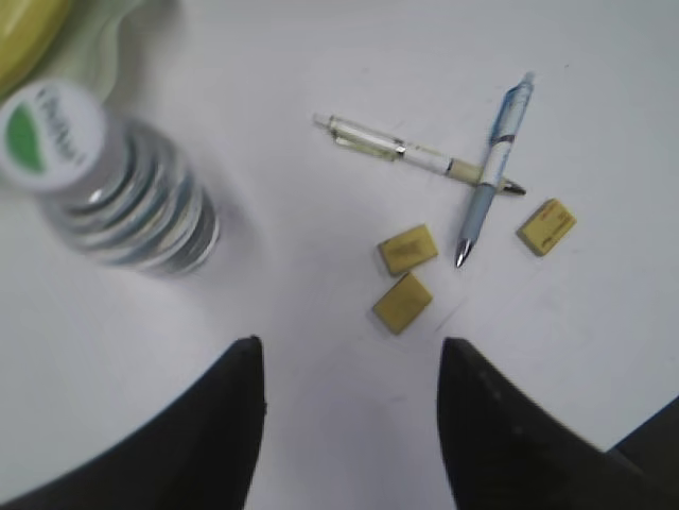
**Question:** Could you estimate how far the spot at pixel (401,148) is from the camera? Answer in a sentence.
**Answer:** I'd say 333 mm.

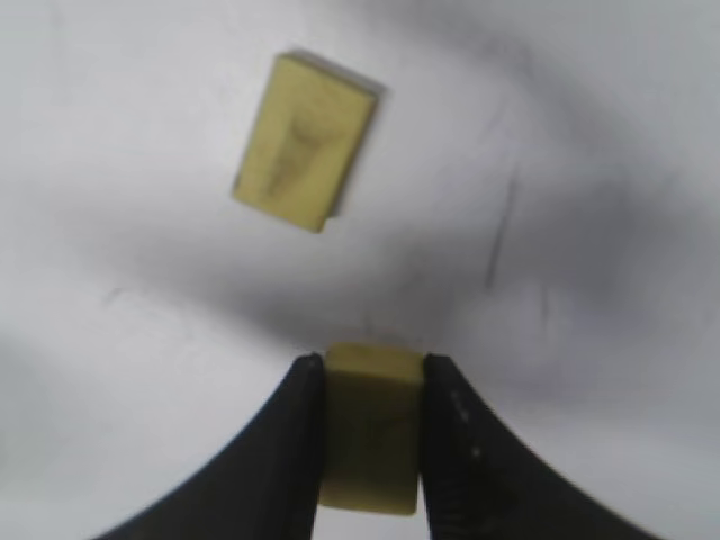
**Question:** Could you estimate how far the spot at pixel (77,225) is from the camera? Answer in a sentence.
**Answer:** I'd say 127 mm.

